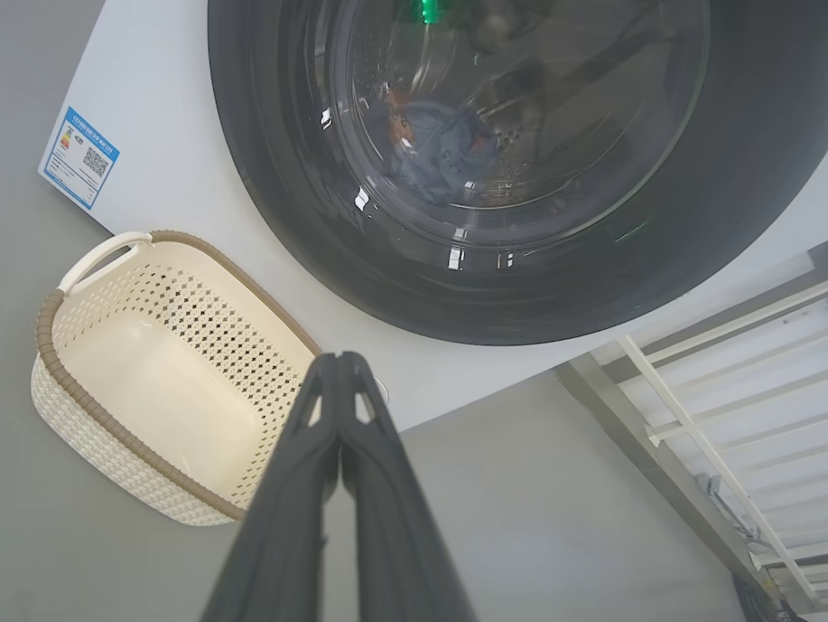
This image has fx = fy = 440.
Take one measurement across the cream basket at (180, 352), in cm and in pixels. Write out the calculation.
Physical size: about 23.8 cm
Opposite edges: (102, 471), (237, 268)
Apparent size = sqrt((237 - 102)^2 + (471 - 268)^2) = 244 px
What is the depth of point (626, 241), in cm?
37.2
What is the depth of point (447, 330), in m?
0.45
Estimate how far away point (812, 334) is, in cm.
117.4
